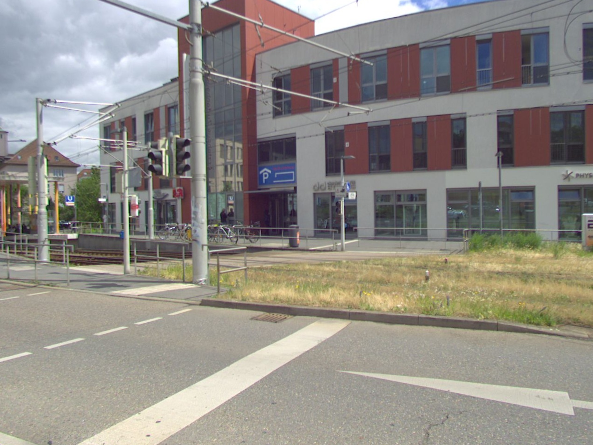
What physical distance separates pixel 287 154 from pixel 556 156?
15474 millimetres

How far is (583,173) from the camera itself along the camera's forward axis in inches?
917

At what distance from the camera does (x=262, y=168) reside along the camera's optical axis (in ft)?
103

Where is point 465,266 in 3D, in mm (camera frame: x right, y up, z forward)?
(4803, -1211, 13246)

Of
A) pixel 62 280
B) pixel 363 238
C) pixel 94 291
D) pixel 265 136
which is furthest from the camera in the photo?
pixel 265 136

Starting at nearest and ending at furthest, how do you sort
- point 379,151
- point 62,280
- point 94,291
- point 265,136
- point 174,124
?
point 94,291 → point 62,280 → point 379,151 → point 265,136 → point 174,124

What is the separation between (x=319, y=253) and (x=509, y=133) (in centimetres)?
1220

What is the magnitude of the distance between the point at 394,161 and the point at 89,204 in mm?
51752

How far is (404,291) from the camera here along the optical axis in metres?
9.32

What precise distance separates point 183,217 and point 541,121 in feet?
82.1

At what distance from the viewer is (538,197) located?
77.9 feet

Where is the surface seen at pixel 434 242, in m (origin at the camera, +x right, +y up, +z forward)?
(7.30, -1.04, 24.71)

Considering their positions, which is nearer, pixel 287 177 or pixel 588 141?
pixel 588 141

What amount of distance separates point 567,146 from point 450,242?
7.39m

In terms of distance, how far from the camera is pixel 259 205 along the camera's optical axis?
32.0 meters

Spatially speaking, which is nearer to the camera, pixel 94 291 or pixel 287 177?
pixel 94 291

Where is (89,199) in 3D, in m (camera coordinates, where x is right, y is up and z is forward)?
(-30.18, 3.22, 67.19)

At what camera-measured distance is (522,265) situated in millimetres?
13787

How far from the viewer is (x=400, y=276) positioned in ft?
35.9

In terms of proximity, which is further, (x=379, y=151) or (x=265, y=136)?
(x=265, y=136)

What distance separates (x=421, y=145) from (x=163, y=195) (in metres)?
23.0

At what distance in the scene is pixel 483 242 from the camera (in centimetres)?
1772

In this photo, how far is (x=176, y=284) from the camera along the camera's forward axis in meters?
10.6
